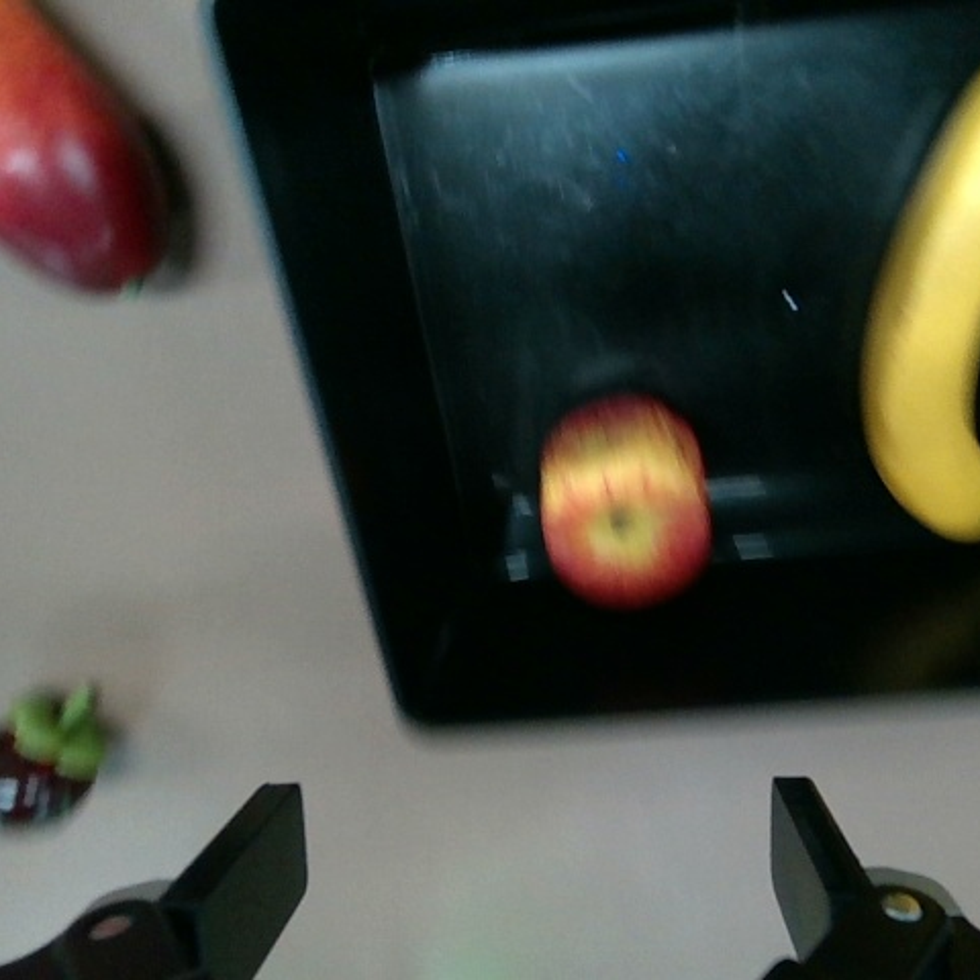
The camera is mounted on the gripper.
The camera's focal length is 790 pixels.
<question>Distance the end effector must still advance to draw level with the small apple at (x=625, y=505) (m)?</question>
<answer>About 0.124 m along the axis.</answer>
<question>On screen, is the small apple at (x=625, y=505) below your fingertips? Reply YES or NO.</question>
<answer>NO.</answer>
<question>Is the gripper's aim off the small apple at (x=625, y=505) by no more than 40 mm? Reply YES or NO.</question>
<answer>NO</answer>
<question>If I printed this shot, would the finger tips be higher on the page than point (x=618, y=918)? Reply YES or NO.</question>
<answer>YES.</answer>
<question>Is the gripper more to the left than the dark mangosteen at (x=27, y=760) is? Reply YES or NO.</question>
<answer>NO</answer>
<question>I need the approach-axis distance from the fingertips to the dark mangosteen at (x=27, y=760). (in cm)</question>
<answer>About 21.0 cm, forward only.</answer>
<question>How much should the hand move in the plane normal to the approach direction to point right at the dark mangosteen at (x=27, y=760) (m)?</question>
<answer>The gripper should go 0.265 m to the left and 0.084 m down.</answer>
